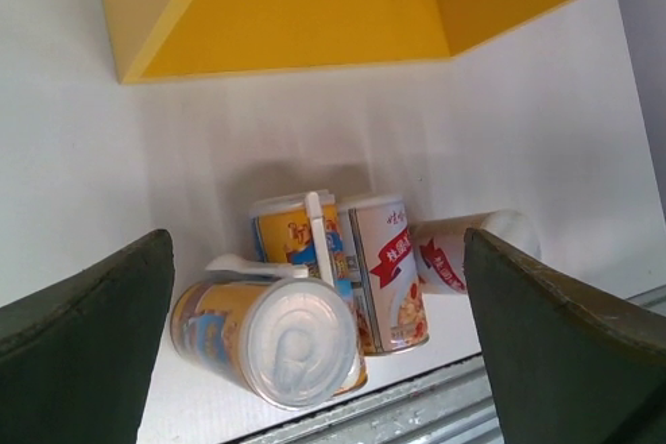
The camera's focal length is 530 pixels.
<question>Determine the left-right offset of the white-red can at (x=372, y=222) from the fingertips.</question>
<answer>The TCP must translate sideways to align with the white-red can at (x=372, y=222), by 4.0 cm right.</answer>
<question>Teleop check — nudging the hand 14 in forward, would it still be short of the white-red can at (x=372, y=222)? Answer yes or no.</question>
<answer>No</answer>
